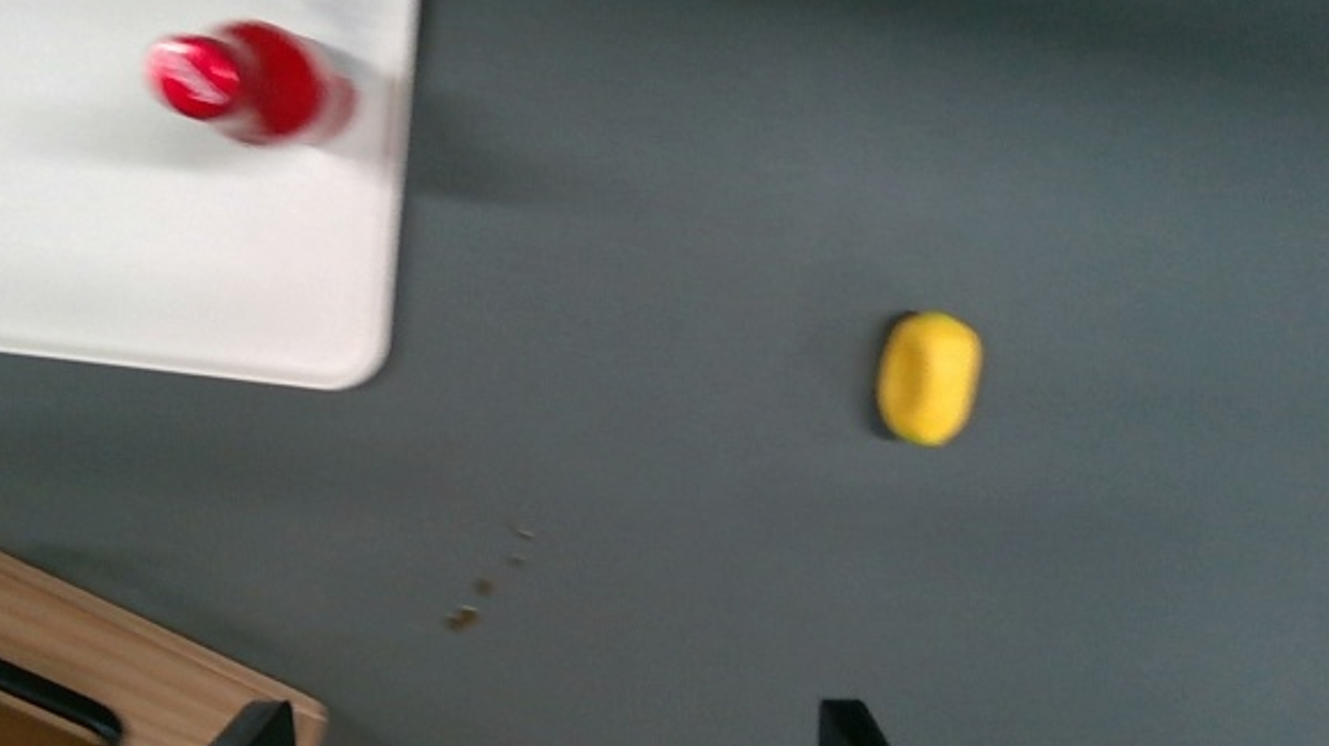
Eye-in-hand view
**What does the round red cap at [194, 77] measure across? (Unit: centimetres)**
3.1 centimetres

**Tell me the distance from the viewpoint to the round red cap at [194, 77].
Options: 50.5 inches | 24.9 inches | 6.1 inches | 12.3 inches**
12.3 inches

